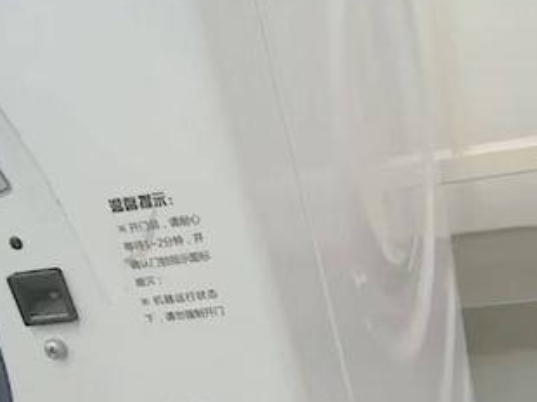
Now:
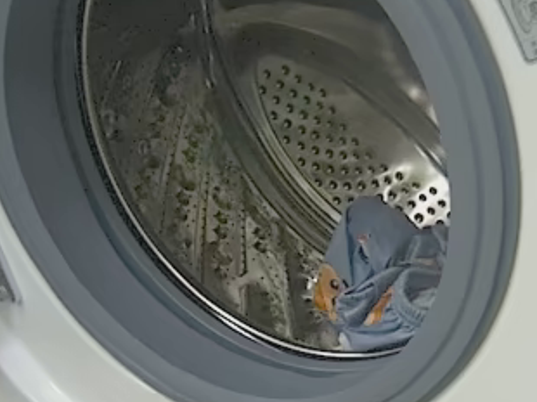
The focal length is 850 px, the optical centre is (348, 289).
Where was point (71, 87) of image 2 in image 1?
out of view
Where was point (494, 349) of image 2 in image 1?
out of view
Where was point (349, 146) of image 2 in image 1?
out of view
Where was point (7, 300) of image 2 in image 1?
out of view
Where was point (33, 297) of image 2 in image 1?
out of view
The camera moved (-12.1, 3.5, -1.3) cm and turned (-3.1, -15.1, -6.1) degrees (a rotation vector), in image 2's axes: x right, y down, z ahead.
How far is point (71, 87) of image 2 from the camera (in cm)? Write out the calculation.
Match in image 1: out of view, so can't triangulate
Depth by eye ≈ 52.6 cm
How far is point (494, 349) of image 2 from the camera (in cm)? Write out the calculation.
Match in image 1: out of view, so can't triangulate
Depth by eye ≈ 41.0 cm
